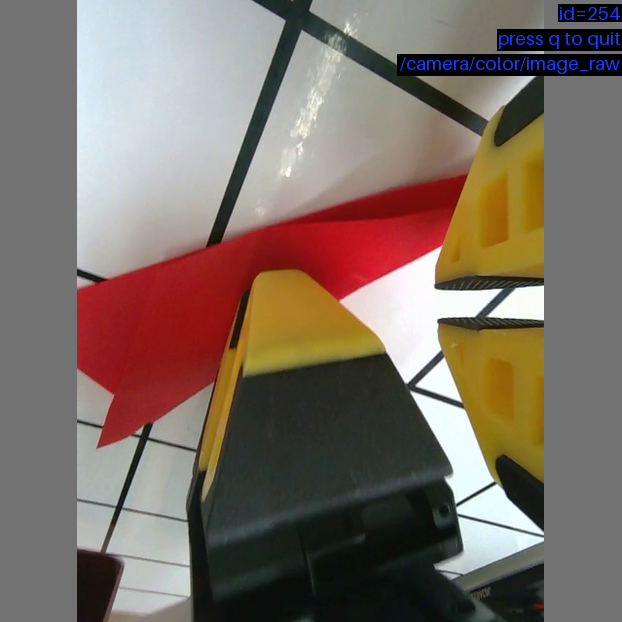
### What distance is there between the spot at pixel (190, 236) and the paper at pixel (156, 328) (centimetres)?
It's about 4.3 centimeters.

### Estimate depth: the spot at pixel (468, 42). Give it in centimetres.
Depth: 9.1 centimeters.

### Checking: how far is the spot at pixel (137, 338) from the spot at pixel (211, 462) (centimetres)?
Around 7.6 centimeters, point to point.

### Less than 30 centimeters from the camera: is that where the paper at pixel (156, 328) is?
Yes.

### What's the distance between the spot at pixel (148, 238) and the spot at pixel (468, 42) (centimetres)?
~10.6 centimeters

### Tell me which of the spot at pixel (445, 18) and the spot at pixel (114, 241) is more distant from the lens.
My answer is the spot at pixel (114, 241).

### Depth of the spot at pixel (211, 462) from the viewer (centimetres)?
Approximately 9.6 centimeters.

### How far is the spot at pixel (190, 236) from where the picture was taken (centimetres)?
Depth: 12.6 centimeters.

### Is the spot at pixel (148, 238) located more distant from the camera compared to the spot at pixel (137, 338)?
No.

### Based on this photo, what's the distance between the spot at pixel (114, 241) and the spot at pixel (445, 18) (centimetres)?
Close to 11.4 centimeters.

